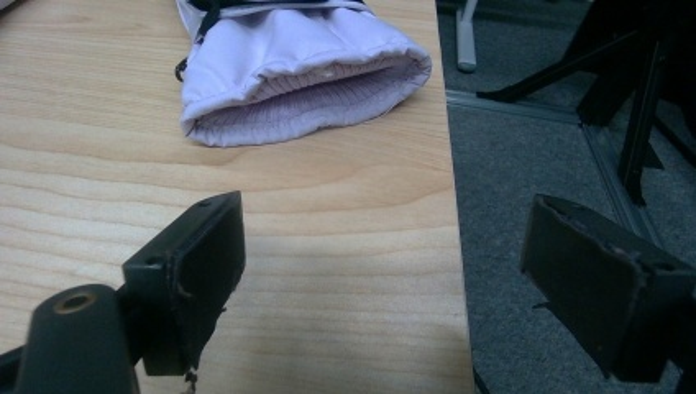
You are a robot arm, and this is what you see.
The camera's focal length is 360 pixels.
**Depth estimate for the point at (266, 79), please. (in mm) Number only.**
145

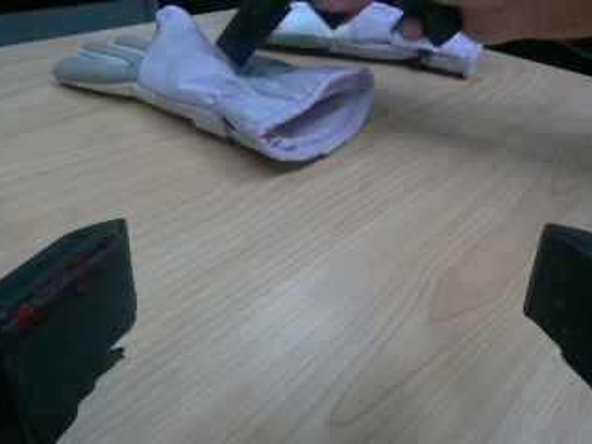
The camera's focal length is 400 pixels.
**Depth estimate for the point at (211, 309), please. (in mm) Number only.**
156

